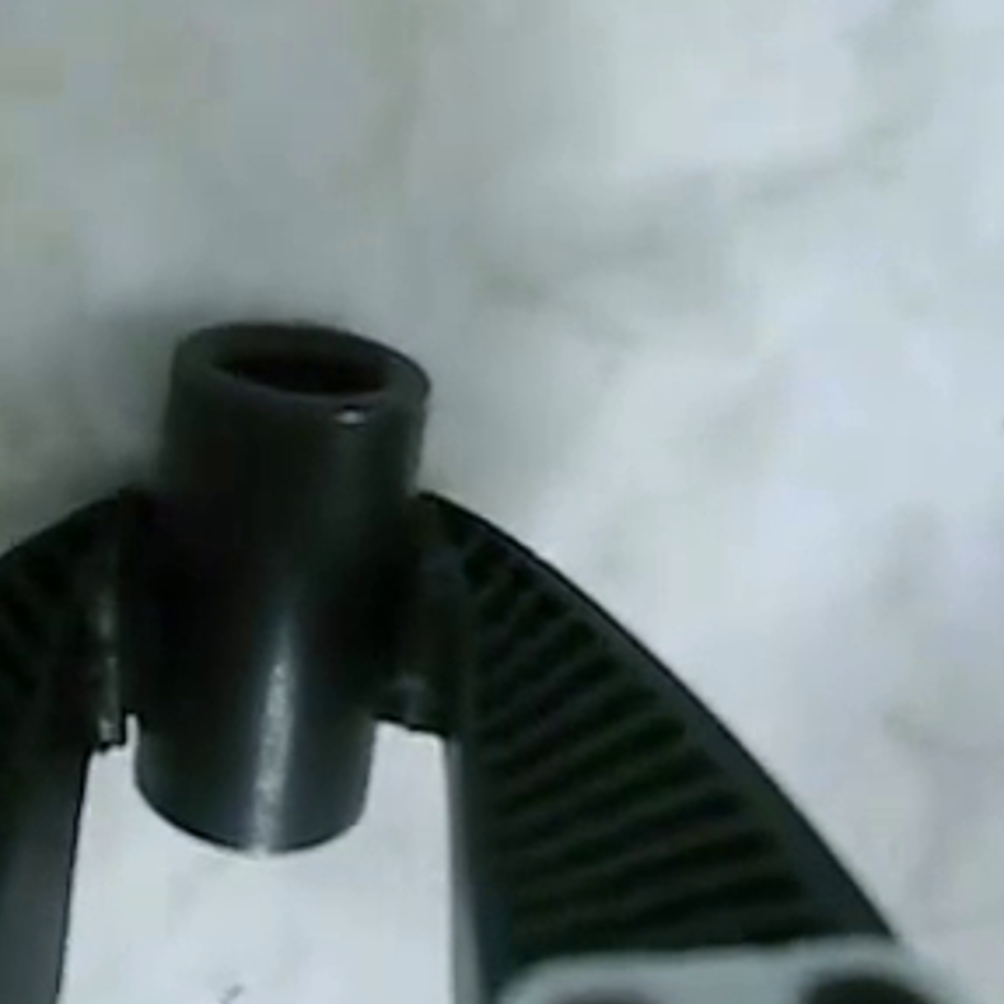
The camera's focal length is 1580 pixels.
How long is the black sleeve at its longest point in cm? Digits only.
3.9
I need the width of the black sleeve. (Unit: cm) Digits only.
2.1
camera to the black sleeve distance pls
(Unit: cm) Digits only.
11.3
